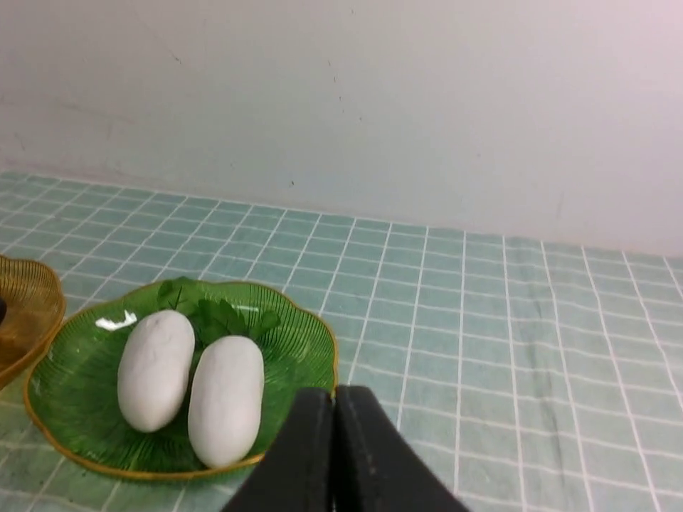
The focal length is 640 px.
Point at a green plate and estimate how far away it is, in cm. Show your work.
Position in the image: (69, 388)
Edge pixels: (25, 383), (336, 373)
Span in the image = √((336 - 25)² + (383 - 373)²) = 311 px
True span ≈ 25.0 cm
Distance from the camera = focal length · true span / span in the image = 640 · 25.0 / 311 = 51.4 cm
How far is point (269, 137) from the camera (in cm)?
86.1
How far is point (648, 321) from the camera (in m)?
0.683
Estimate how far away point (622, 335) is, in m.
0.661
